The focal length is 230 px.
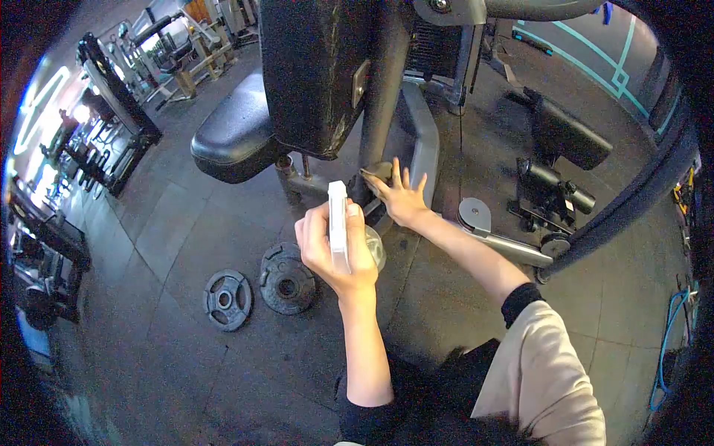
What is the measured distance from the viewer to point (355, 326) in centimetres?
24.2

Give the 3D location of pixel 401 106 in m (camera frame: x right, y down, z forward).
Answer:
(0.210, -0.571, 0.961)

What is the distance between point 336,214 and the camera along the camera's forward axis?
21.9 cm

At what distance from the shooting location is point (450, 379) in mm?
598

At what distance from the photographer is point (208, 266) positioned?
0.785 m

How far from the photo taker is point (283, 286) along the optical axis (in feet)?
2.165

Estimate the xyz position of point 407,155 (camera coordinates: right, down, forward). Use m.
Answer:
(0.201, -0.287, 0.873)

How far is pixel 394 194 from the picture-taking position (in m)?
0.450

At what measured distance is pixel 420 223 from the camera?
399 mm

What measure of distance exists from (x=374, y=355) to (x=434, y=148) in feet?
2.677

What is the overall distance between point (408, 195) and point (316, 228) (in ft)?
0.869

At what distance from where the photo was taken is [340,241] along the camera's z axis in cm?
21.1

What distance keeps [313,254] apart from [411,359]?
62.8cm

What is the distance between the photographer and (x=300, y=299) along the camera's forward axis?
2.171 feet

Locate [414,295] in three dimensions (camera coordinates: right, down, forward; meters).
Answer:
(0.186, 0.223, 0.708)
